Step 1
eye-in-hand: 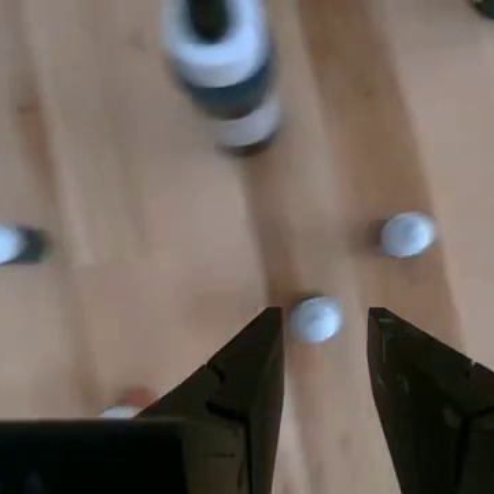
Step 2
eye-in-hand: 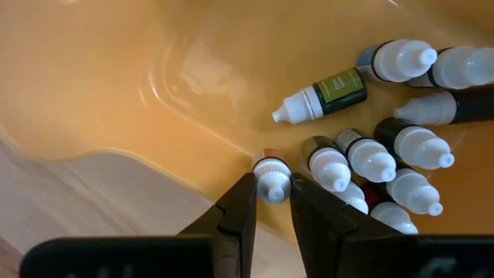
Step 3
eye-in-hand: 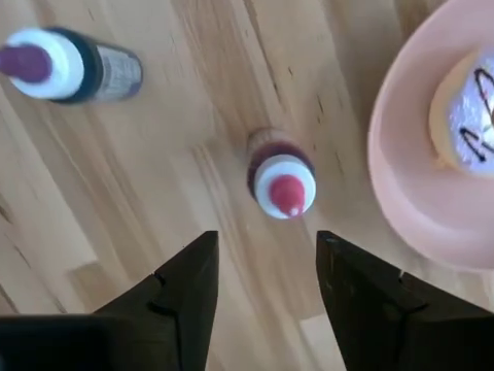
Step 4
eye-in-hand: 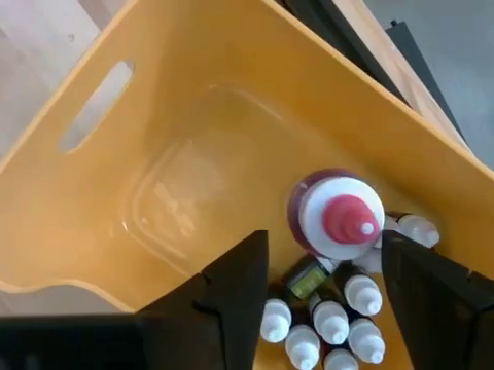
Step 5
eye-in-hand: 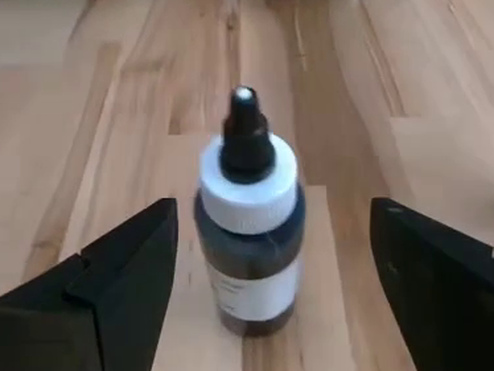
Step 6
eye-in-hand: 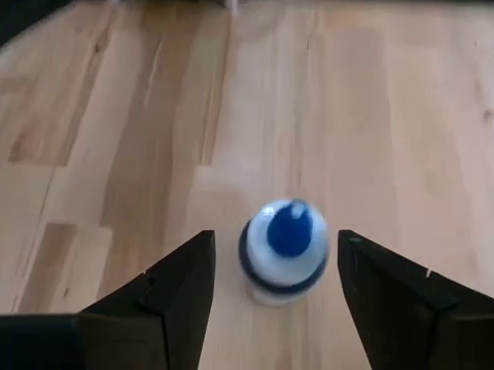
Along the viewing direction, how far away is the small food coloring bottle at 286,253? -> Roughly 10.5cm.
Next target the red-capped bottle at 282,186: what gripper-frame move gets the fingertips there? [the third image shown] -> About 0.8cm to the right, 0.6cm up and 3.8cm forward.
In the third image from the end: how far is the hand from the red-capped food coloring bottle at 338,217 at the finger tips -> Something like 1.3cm.
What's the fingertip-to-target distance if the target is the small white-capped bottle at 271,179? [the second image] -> 0.7cm from the fingertips.
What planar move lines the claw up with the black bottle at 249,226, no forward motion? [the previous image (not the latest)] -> I'd say 0.8cm to the left and 0.5cm down.
